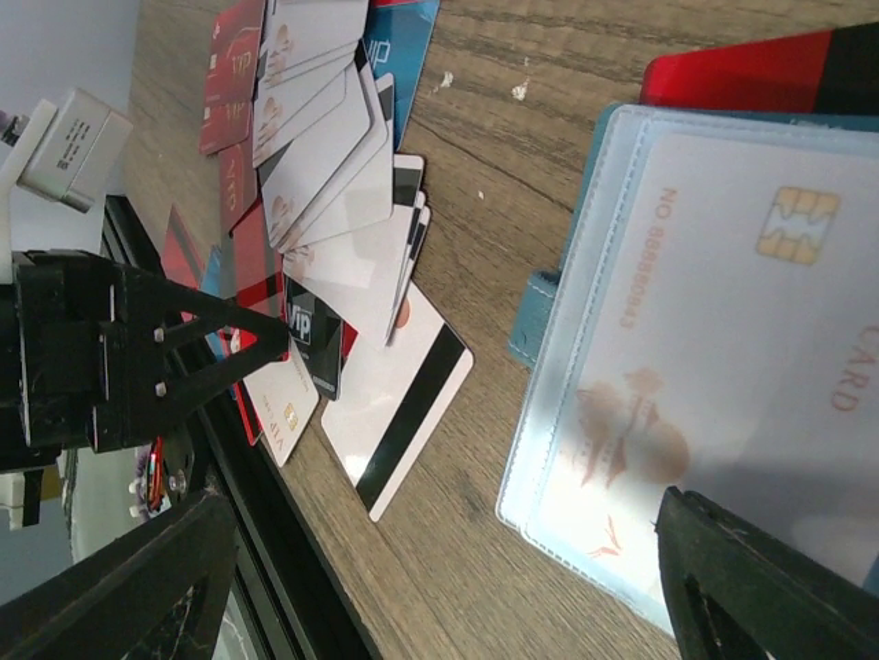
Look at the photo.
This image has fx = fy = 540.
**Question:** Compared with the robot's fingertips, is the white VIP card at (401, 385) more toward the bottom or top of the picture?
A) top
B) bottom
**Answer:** A

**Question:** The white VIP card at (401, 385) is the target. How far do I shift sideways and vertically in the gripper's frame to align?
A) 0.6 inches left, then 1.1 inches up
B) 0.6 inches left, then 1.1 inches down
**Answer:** B

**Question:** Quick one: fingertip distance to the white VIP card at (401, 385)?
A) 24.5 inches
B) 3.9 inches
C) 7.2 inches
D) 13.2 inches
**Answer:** B

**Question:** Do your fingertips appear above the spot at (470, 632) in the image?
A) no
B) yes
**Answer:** B

